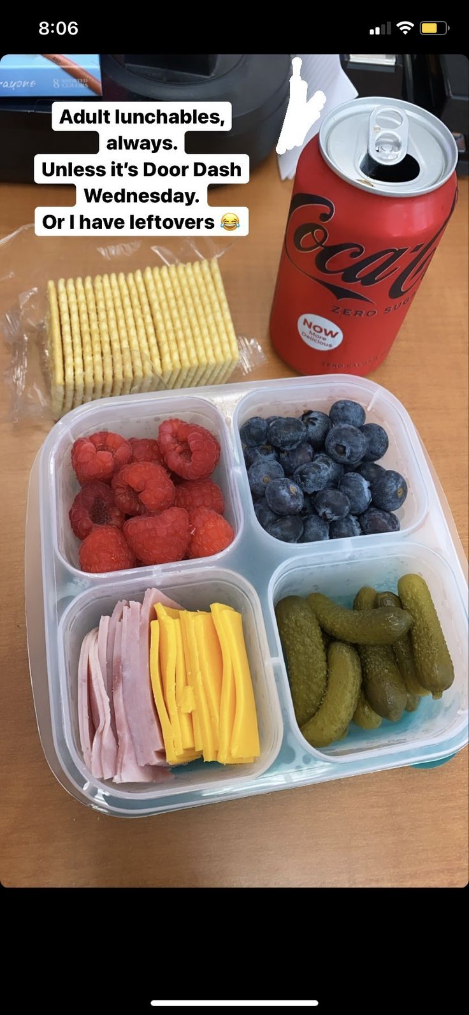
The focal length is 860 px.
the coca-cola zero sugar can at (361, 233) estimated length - 0.11 m
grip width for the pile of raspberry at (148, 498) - 0.06 m
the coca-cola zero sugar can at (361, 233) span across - 0.06 m
